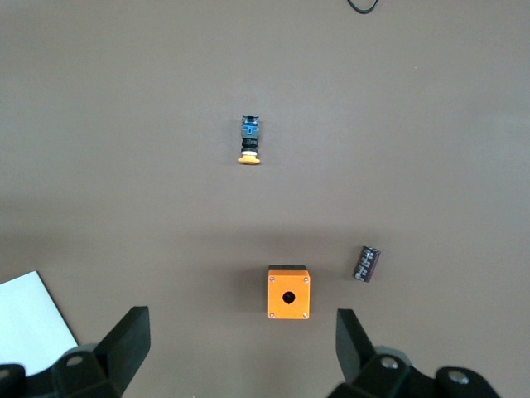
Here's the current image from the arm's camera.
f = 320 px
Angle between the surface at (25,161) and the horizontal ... 0°
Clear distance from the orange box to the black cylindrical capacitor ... 92 millimeters
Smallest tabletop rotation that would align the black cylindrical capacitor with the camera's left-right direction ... 71°
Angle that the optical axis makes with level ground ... 84°
